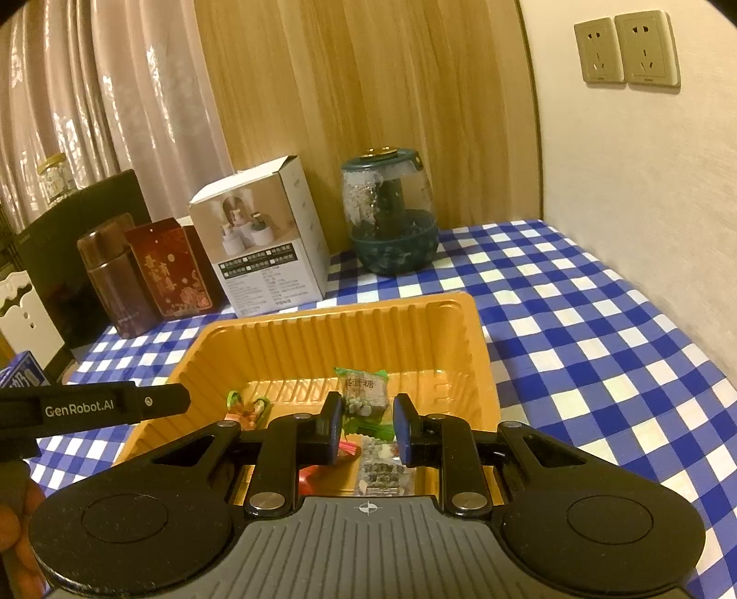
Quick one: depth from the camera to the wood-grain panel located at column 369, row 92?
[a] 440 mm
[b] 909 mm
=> a
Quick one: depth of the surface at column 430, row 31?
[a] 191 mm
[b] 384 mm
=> b
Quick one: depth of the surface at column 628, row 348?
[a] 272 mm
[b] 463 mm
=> a
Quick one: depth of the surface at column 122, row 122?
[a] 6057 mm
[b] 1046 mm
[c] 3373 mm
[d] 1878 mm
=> b
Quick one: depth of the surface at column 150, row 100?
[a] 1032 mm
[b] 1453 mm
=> a
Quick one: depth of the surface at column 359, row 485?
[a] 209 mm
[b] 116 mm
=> a
